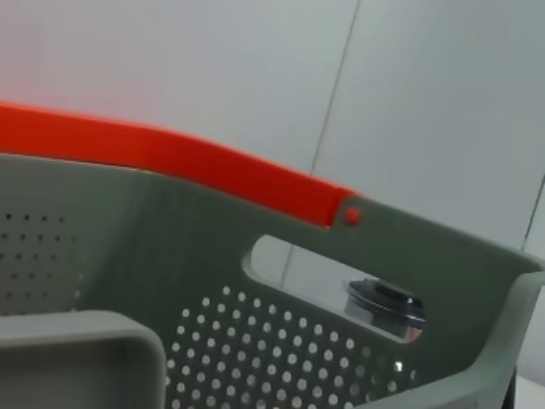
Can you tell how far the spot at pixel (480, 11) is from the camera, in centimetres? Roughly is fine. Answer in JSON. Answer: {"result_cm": 79}
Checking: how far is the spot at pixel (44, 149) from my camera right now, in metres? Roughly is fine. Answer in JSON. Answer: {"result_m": 0.48}
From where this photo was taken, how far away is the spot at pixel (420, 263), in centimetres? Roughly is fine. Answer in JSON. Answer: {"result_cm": 46}
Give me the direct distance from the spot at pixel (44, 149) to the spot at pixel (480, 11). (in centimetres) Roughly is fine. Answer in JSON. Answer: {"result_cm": 44}
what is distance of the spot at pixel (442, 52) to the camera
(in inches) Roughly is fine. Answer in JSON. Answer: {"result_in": 30}
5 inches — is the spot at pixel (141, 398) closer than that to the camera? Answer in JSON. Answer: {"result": false}
